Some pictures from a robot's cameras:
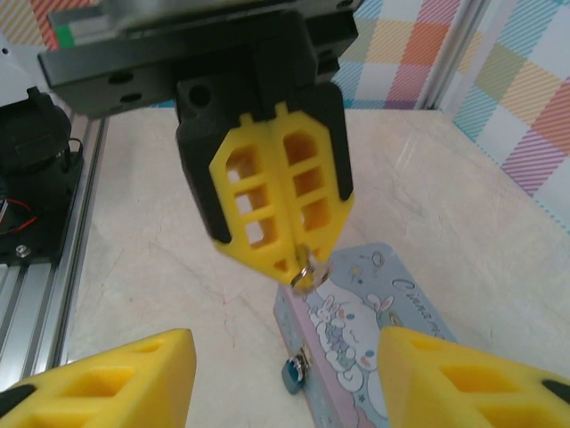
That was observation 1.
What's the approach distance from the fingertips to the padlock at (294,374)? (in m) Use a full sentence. The approach-axis offset between the TCP and the padlock at (294,374) is 0.150 m.
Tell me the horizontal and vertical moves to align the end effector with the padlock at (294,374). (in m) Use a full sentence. Relative to where the gripper currently aims, the padlock at (294,374) lies 0.010 m to the right and 0.195 m down.
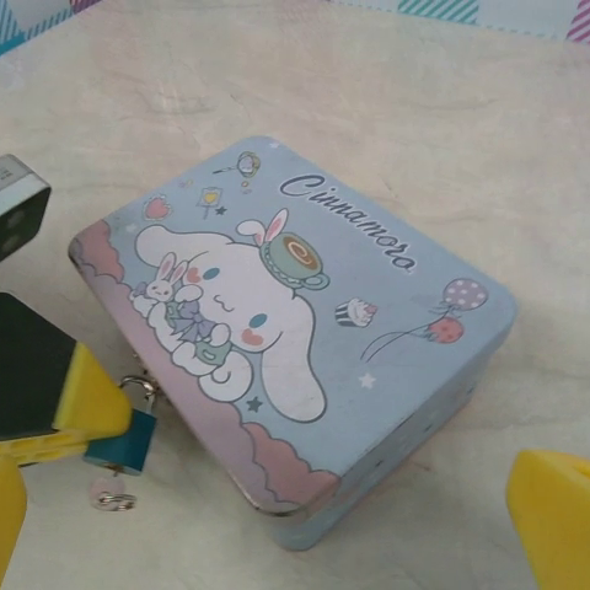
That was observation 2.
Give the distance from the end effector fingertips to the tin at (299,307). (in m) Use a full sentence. The tin at (299,307) is located 0.112 m from the end effector's fingertips.
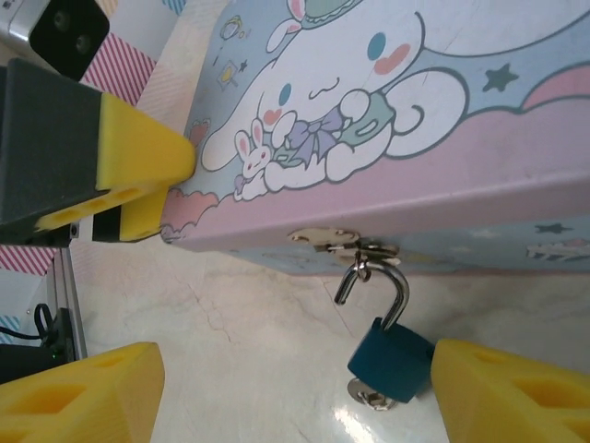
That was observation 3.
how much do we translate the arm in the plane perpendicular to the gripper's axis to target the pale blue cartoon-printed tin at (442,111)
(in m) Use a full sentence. Lining up the fingers on the pale blue cartoon-printed tin at (442,111) means moving them 0.029 m to the right and 0.061 m up.
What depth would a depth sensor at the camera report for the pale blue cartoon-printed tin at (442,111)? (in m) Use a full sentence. The camera's distance to the pale blue cartoon-printed tin at (442,111) comes out to 0.072 m.
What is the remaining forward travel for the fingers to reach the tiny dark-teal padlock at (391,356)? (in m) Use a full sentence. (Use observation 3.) Only counting the approach direction, the tiny dark-teal padlock at (391,356) is forward of the fingertip plane by 0.018 m.
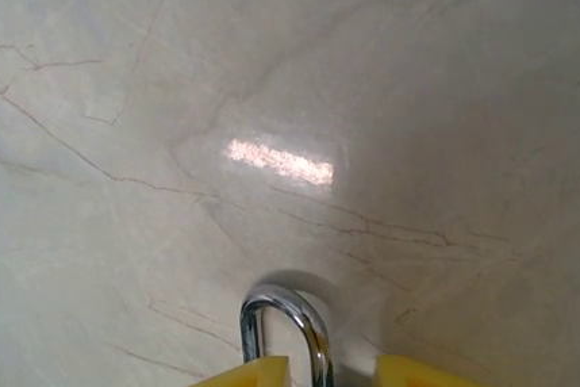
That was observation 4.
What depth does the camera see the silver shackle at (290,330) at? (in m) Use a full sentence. The silver shackle at (290,330) has a depth from the camera of 0.104 m.
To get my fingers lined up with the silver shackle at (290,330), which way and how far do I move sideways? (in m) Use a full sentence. To be in line with the silver shackle at (290,330), the fingertips should slide 0.008 m to the left.
